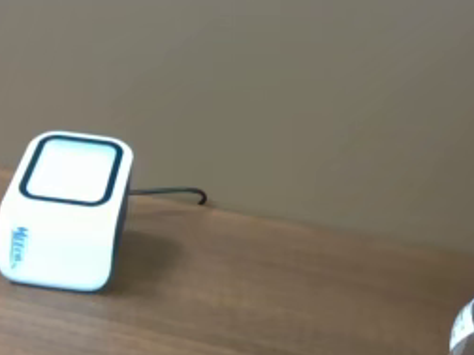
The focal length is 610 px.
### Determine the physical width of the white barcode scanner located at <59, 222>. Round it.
9 centimeters

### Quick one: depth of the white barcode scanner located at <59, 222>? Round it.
45 centimeters

